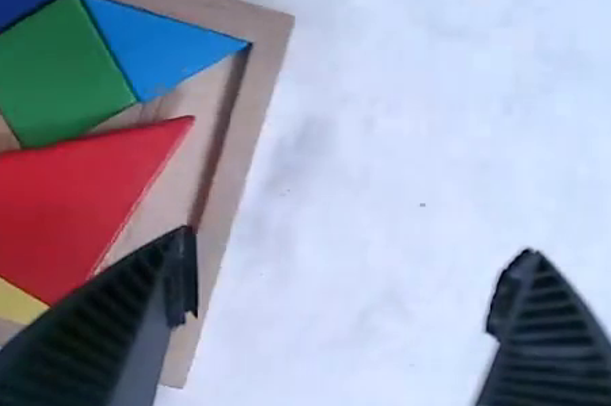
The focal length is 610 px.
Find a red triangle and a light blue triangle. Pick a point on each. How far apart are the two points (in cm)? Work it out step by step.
Red triangle: at (35, 215), depth ≈ 17.4 cm
Light blue triangle: at (159, 50), depth ≈ 16.6 cm
Gap across the image ≈ 5.8 cm
Depth gap = 17.4 − 16.6 = 0.8 cm
Straight-line distance = √(gap across the image² + depth gap²) = √(5.8² + 0.8²) = 5.9 cm
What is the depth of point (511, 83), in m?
0.18
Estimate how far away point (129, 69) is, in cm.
16.7
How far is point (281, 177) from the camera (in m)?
0.18
